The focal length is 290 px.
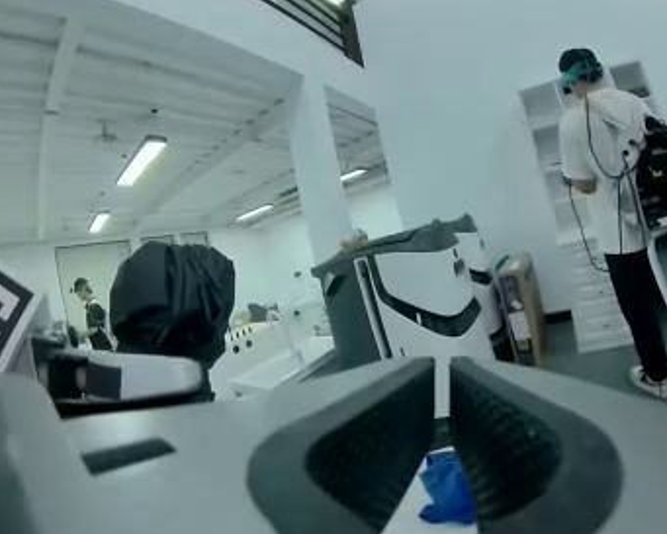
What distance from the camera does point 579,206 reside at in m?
1.564

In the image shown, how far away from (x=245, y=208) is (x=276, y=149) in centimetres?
200.2

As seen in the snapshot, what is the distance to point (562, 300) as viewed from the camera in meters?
1.857

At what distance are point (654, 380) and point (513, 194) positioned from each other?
1636mm

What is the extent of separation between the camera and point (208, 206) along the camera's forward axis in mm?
5714

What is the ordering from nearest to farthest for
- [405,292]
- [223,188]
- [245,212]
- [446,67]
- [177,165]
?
[405,292], [446,67], [177,165], [223,188], [245,212]

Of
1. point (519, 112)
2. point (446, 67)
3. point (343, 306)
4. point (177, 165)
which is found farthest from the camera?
point (177, 165)

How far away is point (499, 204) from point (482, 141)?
55.7 cm

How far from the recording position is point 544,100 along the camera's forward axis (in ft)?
5.062

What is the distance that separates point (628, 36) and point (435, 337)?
2.708 metres

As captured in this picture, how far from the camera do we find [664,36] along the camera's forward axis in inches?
33.24

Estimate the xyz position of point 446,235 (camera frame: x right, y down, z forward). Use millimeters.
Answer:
(525, -139, 1312)

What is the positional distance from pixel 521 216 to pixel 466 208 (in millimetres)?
470

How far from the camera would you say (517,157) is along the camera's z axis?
1879 mm

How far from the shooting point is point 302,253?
618.5 centimetres

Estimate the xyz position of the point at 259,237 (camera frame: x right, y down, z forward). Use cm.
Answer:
(-163.1, -60.9, 671.9)

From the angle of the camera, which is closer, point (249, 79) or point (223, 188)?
point (249, 79)

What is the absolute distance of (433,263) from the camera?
119.9 centimetres

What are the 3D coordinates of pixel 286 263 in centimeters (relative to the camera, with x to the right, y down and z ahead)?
(-98.4, -7.3, 648.6)

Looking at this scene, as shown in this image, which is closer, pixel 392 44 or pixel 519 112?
pixel 519 112

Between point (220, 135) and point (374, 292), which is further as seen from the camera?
point (220, 135)

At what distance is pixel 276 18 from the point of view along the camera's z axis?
1855 millimetres

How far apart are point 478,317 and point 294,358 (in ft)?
3.716
